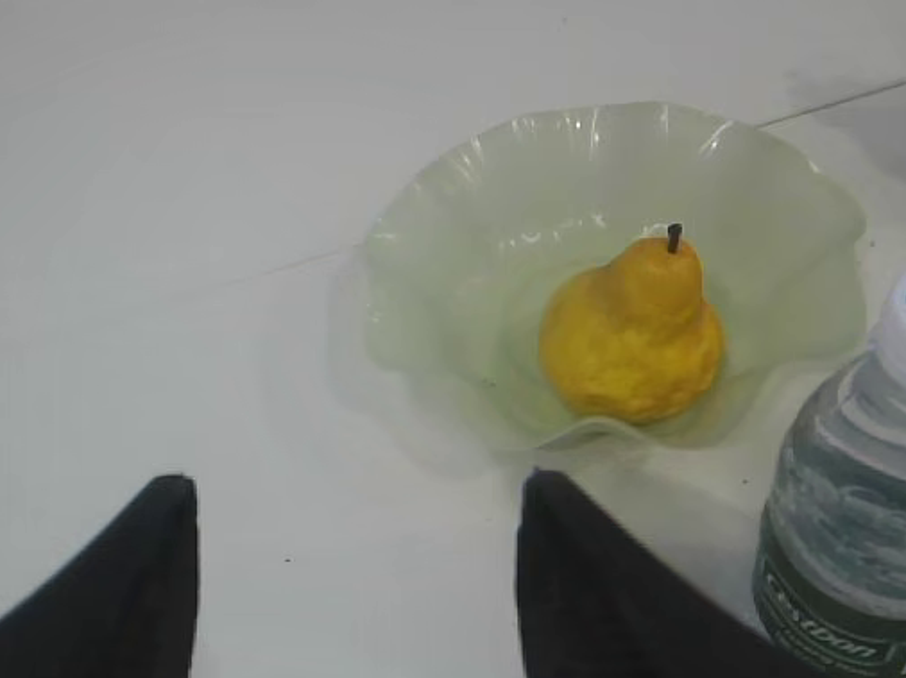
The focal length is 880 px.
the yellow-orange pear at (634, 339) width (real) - 7cm
